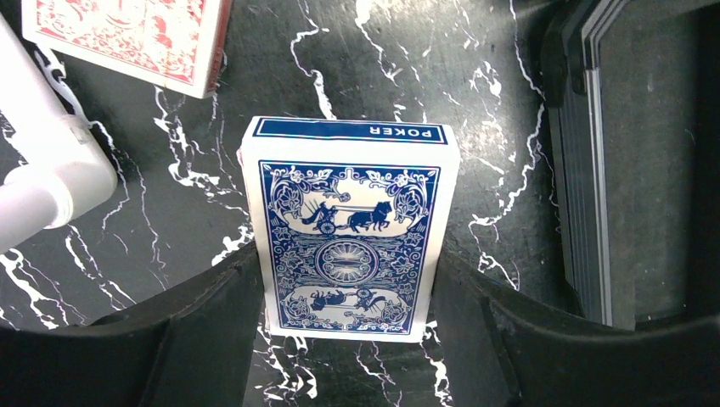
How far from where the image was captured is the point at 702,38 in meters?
0.156

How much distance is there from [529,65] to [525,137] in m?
0.039

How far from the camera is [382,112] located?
0.677 feet

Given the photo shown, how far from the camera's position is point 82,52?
0.596ft

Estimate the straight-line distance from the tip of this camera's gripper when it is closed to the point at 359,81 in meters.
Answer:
0.100

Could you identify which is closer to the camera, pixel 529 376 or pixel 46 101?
pixel 529 376

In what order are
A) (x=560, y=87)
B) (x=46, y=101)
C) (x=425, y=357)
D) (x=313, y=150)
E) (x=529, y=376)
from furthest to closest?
(x=425, y=357)
(x=46, y=101)
(x=560, y=87)
(x=313, y=150)
(x=529, y=376)

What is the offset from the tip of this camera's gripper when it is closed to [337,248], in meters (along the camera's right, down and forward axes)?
(-0.003, -0.003, -0.023)

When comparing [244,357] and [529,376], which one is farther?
[244,357]

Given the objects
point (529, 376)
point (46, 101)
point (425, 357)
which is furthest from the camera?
point (425, 357)

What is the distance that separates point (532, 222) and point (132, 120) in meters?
0.251

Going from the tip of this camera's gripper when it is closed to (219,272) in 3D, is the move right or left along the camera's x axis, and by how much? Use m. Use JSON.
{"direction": "left", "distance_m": 0.037}

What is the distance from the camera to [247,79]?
0.661 feet

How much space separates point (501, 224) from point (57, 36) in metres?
0.263

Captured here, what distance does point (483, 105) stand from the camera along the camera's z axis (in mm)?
203

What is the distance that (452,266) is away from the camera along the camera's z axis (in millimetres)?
114

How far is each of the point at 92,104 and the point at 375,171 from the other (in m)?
0.194

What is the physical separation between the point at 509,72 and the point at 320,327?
0.532 feet

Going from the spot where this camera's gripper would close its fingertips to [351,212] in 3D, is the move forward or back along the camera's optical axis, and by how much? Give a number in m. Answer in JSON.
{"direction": "back", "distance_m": 0.032}

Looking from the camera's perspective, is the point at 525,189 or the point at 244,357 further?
the point at 525,189

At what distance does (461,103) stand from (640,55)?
81 mm

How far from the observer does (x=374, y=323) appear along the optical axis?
0.148 meters

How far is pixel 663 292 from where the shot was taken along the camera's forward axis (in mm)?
211

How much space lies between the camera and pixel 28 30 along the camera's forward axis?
0.178 m

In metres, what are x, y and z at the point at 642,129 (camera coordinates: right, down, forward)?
(0.140, -0.038, 0.175)

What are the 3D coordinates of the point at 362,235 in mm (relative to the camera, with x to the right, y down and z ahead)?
(3, 9, 123)

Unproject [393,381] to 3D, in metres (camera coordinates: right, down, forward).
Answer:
(0.032, 0.140, 0.293)
